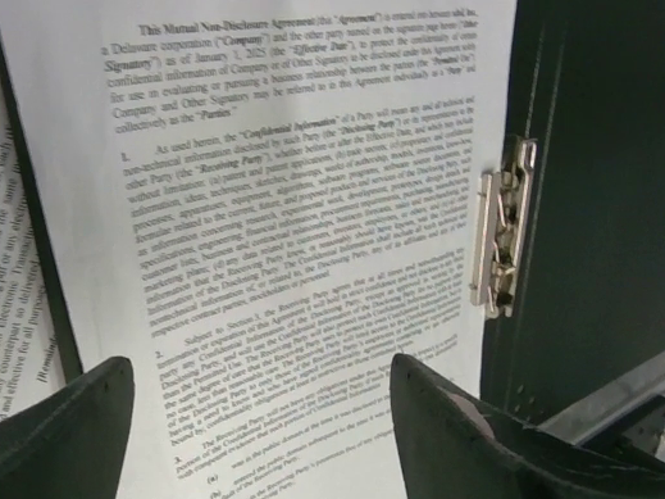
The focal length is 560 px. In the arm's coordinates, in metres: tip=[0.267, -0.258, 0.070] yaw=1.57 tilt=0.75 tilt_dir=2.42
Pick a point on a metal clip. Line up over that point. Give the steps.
Metal clip: pixel (508, 182)
Where the gripper would land: (172, 303)
Error right in the image: about 0.176 m
Error up in the image: about 0.029 m
Image right, in the arm's axes = (cos(yaw), sin(yaw)) = (cos(1.57), sin(1.57)) = (0.001, 1.000)
Image up, in the arm's axes = (-sin(yaw), cos(yaw)) = (-1.000, 0.001)
Move = error right * image right + error up * image up = 0.176 * (0.001, 1.000) + 0.029 * (-1.000, 0.001) = (-0.029, 0.176) m
New position = tip + move = (0.267, -0.258) + (-0.029, 0.176) = (0.238, -0.082) m
Length of the move = sqrt((-0.029)^2 + 0.176^2) = 0.178 m
Lined up to begin with (within 0.02 m)? 0.178 >= 0.02, so no
